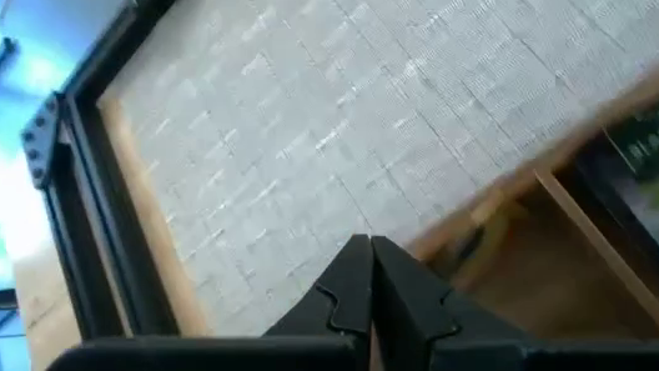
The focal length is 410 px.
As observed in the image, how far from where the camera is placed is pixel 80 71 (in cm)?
32.7

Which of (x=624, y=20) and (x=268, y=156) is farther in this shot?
(x=268, y=156)

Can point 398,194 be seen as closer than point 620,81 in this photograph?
No

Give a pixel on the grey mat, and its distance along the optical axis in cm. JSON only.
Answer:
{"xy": [373, 95], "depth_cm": 21.4}

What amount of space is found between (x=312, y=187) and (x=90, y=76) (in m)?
0.222

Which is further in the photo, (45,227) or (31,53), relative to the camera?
(31,53)

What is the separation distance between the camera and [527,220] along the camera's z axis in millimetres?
171

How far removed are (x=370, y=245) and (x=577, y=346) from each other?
65 mm

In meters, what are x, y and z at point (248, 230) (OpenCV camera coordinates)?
(-0.049, 0.027, 0.249)

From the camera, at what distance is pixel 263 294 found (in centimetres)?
23.9

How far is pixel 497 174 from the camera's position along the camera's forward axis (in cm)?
17.9

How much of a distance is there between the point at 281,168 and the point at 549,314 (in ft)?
0.510

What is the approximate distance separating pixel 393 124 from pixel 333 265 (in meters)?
0.134

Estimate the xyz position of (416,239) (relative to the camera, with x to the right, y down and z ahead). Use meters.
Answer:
(0.042, 0.026, 0.195)

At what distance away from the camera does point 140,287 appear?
274 mm

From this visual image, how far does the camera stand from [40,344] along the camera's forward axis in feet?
1.185

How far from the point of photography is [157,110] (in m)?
0.303

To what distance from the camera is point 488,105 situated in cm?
18.4
